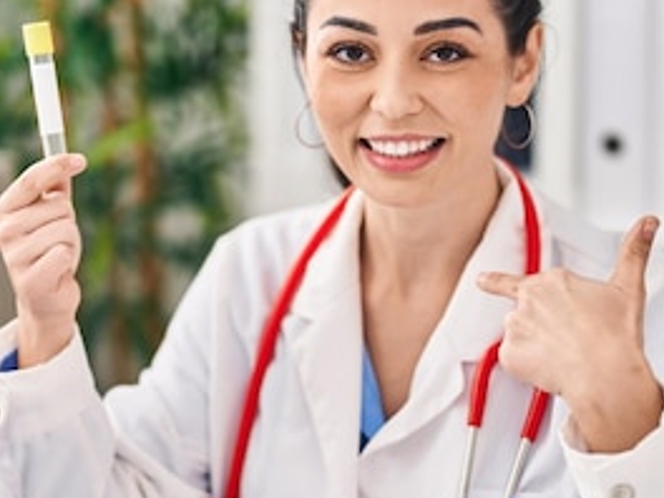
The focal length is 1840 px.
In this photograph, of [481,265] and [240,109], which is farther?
[240,109]

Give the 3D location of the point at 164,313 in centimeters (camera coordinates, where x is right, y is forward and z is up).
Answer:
(-25, 281, -10)

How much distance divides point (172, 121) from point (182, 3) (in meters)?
0.20

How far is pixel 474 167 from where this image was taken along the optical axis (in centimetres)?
155

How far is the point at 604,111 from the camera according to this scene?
2188mm

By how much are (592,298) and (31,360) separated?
470 millimetres

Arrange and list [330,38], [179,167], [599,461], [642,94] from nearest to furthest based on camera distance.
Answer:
[599,461] < [330,38] < [642,94] < [179,167]

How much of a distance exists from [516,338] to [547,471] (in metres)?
0.23

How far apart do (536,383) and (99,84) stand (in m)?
1.40

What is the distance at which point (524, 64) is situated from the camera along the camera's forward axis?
1.58m

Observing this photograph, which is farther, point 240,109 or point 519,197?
point 240,109

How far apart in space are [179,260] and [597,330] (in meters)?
1.48

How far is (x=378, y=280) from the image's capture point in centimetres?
165

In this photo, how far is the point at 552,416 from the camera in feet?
4.98

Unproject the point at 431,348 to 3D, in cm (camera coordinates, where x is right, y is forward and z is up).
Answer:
(8, 156, -8)

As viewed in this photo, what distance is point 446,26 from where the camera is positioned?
149cm

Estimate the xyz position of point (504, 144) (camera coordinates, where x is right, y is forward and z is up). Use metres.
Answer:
(0.17, 1.81, 0.10)

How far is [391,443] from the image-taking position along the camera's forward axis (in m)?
1.56

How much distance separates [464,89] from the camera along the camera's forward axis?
150 cm

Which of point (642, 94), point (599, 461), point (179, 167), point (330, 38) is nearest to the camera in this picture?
point (599, 461)

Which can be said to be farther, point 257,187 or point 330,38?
point 257,187

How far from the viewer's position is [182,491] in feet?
5.33

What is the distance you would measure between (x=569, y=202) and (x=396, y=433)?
0.73 m
